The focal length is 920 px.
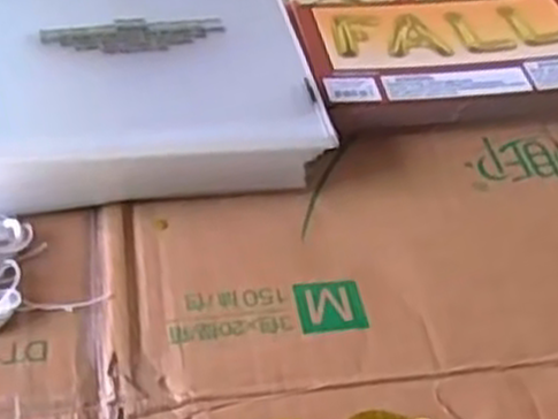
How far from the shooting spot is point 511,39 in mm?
614

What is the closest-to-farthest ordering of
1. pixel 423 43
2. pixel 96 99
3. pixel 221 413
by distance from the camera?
pixel 221 413 < pixel 96 99 < pixel 423 43

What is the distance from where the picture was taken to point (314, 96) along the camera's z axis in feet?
1.805

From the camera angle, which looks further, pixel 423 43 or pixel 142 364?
pixel 423 43

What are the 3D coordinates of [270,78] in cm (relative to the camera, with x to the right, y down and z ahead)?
(-0.5, -7.9, 56.2)

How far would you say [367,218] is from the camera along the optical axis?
1.683ft

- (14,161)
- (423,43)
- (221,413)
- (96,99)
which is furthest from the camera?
(423,43)

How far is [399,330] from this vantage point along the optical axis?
1.484ft

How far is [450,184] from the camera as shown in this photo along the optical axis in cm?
54.0

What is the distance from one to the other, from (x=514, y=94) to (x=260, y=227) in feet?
0.622

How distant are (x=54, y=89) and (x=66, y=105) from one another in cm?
2.1

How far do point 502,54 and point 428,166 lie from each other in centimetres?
10.6

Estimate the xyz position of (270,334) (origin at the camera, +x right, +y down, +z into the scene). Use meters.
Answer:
(-0.004, 0.061, 0.449)

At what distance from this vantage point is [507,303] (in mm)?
469

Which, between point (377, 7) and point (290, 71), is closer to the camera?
point (290, 71)

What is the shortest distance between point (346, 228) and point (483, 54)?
173 mm

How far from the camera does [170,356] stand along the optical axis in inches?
17.23

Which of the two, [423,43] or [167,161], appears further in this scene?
[423,43]

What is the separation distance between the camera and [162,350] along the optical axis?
0.440m

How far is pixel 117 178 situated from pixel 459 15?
0.275 m

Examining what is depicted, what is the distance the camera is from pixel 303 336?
0.447 meters

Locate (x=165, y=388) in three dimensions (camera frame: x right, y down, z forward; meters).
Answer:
(-0.053, 0.084, 0.425)

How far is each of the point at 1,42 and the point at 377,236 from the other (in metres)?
0.278
